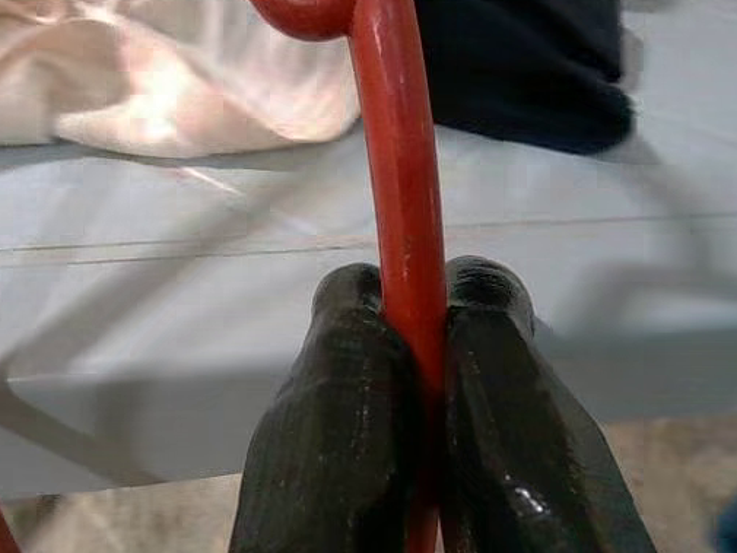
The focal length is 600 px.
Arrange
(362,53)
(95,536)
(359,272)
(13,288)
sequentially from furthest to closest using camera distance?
(95,536) > (13,288) > (359,272) > (362,53)

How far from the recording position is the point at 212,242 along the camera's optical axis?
14.7 cm

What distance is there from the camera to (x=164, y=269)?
0.459ft

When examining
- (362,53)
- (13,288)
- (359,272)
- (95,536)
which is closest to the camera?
(362,53)

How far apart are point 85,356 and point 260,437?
0.238ft

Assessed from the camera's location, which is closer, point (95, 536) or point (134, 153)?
point (134, 153)

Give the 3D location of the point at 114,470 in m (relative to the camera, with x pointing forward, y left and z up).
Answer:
(0.132, 0.057, -0.043)

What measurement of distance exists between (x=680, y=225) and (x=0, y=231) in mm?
171

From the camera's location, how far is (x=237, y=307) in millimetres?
132

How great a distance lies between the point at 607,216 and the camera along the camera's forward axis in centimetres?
14.9

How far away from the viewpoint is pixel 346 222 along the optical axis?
15.6 centimetres

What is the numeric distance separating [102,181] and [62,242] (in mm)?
25

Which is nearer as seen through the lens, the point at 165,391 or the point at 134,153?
the point at 165,391

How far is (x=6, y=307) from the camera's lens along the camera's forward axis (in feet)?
0.418

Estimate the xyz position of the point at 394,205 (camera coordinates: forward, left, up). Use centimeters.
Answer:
(7.4, -0.3, 0.9)

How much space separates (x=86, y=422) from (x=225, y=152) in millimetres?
76

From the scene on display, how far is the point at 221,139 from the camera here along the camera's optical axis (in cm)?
15.7

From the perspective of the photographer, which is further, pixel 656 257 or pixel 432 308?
pixel 656 257

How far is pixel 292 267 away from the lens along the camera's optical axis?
5.63 inches

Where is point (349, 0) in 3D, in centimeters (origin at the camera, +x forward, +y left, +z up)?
(7.4, 0.2, 3.5)

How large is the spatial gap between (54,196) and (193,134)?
0.041 meters

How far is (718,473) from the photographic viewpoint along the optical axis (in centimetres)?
100.7
